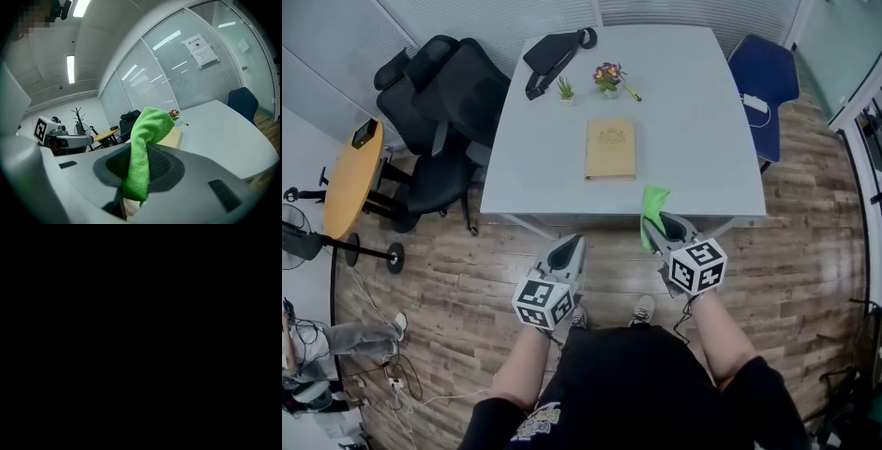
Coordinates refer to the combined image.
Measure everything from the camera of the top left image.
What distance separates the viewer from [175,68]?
83.9 cm

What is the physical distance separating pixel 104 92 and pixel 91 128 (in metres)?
1.545

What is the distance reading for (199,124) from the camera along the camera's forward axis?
38.9 cm

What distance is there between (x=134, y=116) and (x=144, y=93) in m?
0.536

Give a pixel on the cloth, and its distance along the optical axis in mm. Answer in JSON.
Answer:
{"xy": [142, 153], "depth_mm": 92}

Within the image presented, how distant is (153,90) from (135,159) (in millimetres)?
1209

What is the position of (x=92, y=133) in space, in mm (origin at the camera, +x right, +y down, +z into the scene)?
(-2102, 1007, 2524)

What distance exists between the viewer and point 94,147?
252.2 centimetres

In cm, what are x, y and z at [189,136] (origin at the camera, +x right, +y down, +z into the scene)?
(31.1, 16.0, 34.3)

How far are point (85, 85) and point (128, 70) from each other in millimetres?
2818

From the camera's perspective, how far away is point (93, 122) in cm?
270.1

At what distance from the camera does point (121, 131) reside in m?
1.558

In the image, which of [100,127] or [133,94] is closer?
[133,94]

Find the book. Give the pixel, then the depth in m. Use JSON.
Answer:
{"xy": [172, 136], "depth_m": 0.360}

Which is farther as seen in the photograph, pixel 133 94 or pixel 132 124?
pixel 133 94

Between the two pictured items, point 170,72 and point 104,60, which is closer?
point 170,72

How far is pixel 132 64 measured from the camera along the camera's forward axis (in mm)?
1300

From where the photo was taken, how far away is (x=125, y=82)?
1.581 m

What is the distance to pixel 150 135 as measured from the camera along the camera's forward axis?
106 mm
